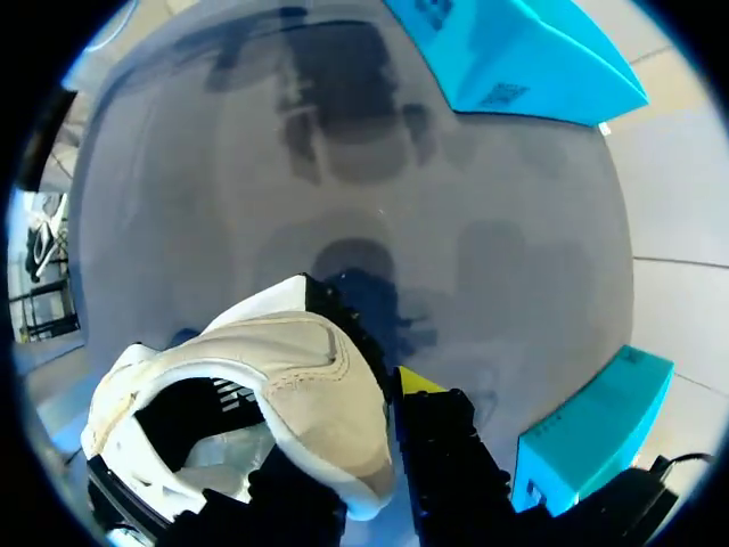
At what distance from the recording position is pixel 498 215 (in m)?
0.204

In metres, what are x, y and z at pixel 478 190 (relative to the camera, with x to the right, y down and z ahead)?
(0.091, -0.083, 0.200)

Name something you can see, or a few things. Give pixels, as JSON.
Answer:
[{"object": "shoe", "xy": [309, 389]}]

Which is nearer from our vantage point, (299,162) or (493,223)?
(299,162)

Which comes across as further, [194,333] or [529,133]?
[529,133]

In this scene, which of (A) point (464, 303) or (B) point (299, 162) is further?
(A) point (464, 303)

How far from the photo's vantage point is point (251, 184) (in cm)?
17.4

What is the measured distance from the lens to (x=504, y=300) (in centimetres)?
21.4

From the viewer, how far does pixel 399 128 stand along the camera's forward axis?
185 millimetres

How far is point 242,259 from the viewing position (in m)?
0.180

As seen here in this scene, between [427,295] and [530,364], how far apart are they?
0.160 meters

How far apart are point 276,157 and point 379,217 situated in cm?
10.6

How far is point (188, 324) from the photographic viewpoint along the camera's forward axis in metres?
0.177

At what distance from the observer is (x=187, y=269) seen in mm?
172

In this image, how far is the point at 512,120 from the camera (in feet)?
0.647

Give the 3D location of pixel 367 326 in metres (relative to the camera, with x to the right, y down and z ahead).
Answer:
(-0.011, 0.039, 0.199)

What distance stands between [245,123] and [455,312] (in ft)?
0.880

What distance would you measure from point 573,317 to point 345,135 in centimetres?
33.2
